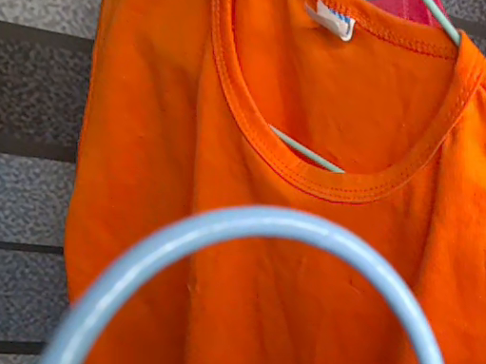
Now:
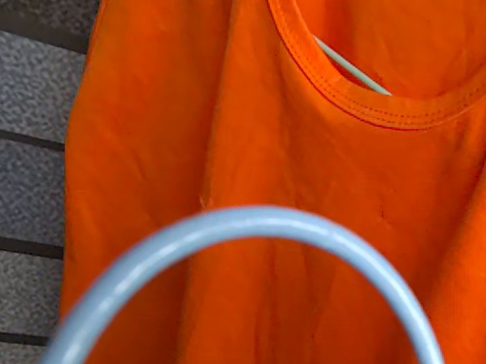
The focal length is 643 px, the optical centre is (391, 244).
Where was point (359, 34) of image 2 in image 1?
[312, 120]
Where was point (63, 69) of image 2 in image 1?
[59, 180]
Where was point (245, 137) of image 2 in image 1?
hidden
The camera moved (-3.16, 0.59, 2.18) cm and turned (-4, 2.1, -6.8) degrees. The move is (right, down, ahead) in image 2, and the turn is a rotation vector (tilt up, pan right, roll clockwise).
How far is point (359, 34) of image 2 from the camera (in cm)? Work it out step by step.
Match in image 1: (312, 120)
Lens distortion: small, but non-square pixels can throw off triangulation
Depth by eye ≈ 33.4 cm
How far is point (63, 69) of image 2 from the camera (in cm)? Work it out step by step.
Match in image 1: (59, 180)
Lens distortion: small, but non-square pixels can throw off triangulation
Depth by eye ≈ 49.1 cm
